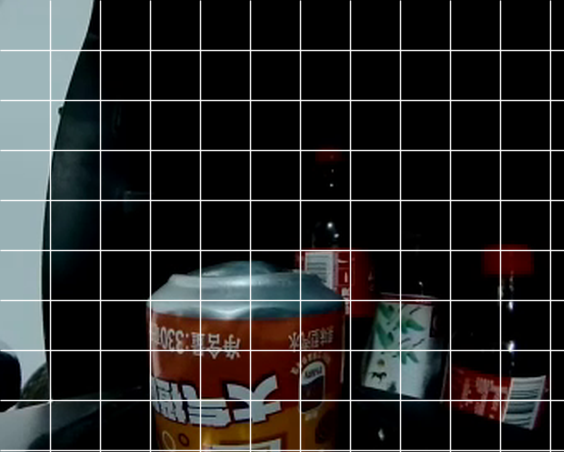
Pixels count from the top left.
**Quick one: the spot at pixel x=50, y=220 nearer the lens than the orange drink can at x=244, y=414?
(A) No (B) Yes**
(A)

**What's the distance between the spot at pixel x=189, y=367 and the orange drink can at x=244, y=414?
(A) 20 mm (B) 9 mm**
(A)

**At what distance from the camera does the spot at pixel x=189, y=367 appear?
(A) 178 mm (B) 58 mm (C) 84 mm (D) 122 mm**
(B)

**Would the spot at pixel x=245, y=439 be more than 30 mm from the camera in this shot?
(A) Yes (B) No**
(A)

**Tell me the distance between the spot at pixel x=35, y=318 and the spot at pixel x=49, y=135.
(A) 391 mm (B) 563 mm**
(B)

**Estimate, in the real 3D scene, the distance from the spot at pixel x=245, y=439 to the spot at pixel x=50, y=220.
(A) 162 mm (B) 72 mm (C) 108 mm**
(A)

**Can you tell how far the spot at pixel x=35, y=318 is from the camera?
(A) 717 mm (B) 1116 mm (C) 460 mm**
(C)

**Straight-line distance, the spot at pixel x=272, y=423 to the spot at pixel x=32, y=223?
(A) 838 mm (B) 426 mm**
(A)

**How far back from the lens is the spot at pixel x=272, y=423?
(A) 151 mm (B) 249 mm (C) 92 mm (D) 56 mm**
(D)

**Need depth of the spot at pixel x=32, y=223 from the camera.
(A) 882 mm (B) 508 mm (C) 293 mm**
(B)

